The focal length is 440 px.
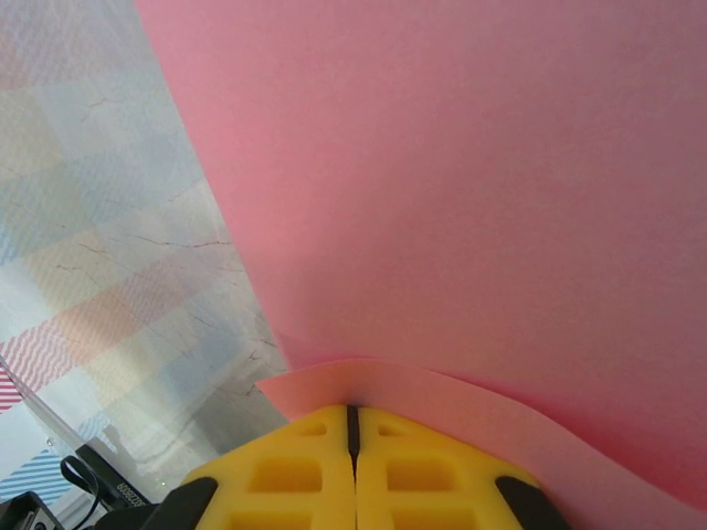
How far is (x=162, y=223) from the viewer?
10.5 cm

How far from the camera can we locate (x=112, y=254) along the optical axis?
0.440 feet

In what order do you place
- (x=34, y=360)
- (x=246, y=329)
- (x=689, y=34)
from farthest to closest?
(x=34, y=360) > (x=246, y=329) > (x=689, y=34)

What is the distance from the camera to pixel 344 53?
0.055 metres

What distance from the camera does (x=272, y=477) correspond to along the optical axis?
7.0cm

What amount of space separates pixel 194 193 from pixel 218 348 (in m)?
0.049

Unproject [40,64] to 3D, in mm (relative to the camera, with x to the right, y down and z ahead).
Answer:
(-74, -49, 104)

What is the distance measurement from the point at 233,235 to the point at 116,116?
1.50 inches

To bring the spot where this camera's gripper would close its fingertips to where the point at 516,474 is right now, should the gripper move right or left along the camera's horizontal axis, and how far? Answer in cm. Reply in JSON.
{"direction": "right", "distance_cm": 2.3}

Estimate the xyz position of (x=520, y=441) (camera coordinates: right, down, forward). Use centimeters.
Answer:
(2.6, 2.6, 6.5)

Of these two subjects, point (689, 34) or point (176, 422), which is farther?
point (176, 422)

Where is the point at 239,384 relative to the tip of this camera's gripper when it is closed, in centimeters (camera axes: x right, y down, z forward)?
(-3.3, -0.1, 3.1)

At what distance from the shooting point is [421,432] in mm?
76

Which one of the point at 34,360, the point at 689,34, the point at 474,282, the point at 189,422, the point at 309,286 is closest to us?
the point at 689,34

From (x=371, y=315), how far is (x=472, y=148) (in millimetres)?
35

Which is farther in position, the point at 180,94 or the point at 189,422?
the point at 189,422

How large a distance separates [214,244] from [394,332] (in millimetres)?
46

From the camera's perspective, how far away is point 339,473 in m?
0.064

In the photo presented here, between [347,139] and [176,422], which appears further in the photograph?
[176,422]

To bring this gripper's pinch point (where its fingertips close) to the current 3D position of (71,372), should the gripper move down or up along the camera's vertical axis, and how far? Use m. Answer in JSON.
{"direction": "down", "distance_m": 0.032}

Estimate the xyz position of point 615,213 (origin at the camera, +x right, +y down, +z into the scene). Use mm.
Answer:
(28, -6, 45)

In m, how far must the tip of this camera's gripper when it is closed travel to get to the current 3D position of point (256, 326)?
0.032

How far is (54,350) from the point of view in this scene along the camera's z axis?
0.269m

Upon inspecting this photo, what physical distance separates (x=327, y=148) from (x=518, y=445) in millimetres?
53

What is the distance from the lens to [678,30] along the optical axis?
36mm

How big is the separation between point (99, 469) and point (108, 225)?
32.3cm

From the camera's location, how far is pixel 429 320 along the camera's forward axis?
68 millimetres
